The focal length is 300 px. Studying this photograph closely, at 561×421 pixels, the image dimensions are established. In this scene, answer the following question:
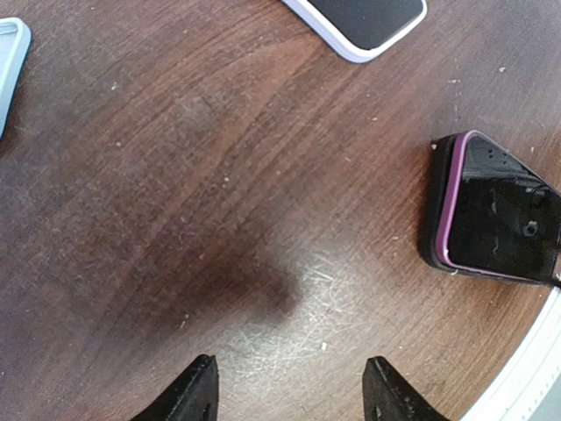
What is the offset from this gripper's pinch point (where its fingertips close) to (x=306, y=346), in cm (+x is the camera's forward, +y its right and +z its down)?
(4.4, 0.8, 1.0)

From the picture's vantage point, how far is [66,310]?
0.365 ft

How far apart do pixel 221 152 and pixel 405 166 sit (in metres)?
0.092

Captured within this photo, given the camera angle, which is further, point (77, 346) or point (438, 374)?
point (438, 374)

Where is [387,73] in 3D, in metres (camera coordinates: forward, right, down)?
(0.138, 0.053, -0.078)

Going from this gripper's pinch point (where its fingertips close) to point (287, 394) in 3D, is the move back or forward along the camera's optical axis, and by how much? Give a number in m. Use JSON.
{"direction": "forward", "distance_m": 0.044}

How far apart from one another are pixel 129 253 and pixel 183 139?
0.182 feet

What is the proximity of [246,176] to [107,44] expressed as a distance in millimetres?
98

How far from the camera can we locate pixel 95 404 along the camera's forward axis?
11.5 centimetres

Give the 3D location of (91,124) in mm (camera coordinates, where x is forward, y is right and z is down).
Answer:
(110, -90, -44)

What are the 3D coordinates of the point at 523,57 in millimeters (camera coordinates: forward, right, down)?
(165, 195, -134)

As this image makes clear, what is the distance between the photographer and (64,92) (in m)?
0.105

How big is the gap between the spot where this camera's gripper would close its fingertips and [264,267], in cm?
5.1

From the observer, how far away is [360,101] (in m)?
0.136

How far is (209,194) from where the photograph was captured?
0.407 ft

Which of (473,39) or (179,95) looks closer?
(179,95)

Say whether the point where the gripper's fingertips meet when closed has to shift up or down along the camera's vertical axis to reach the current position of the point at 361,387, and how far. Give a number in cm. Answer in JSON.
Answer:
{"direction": "down", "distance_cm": 4.2}

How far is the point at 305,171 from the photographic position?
0.132 metres

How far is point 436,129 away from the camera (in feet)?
0.480

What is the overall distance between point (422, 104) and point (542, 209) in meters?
0.120

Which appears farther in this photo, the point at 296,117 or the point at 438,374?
the point at 438,374

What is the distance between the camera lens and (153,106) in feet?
0.380

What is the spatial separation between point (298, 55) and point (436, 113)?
0.084m

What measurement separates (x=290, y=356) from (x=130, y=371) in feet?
0.269

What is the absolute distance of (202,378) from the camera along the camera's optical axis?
80 millimetres
